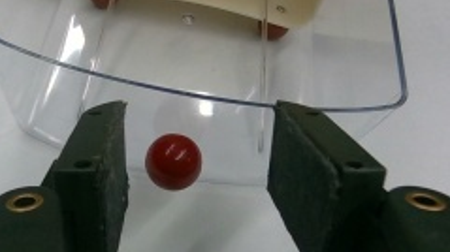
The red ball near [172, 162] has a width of 0.6 inches.
